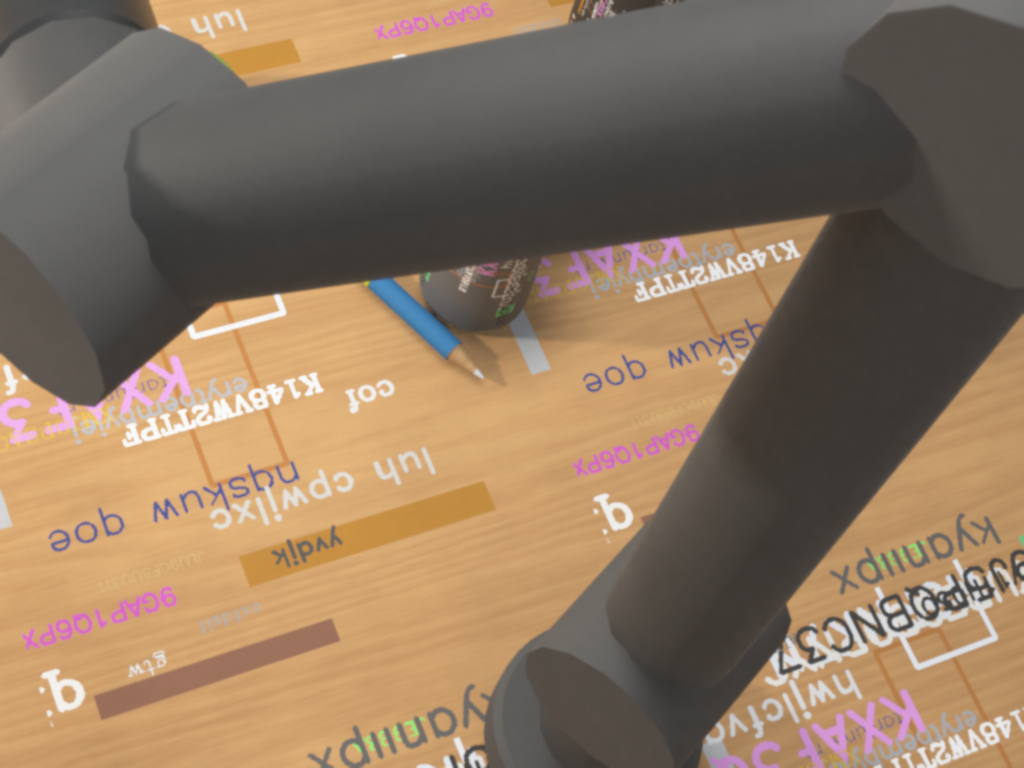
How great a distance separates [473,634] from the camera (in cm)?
103.2

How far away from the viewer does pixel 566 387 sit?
43.85 inches

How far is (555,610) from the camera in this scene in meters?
1.048

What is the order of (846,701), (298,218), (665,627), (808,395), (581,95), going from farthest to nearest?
1. (846,701)
2. (665,627)
3. (808,395)
4. (298,218)
5. (581,95)

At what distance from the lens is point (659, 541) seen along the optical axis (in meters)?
0.766

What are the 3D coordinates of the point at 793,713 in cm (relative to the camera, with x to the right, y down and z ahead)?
(15.6, 18.2, 104.7)

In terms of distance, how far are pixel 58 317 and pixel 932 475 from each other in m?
0.685

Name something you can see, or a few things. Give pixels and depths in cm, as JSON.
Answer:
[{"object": "marker", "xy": [423, 323], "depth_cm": 110.0}]

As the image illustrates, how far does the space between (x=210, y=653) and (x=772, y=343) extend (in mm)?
468

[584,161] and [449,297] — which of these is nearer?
[584,161]

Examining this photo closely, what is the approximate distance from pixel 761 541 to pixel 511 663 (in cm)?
32.0

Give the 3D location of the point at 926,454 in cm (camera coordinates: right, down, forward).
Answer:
(25.0, 4.2, 114.1)

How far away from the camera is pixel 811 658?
106.4 centimetres

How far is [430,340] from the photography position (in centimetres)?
110.0

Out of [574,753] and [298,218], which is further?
[574,753]

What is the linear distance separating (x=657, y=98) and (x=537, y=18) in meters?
0.744

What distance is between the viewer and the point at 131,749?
3.173ft

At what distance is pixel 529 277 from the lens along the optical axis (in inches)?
42.42
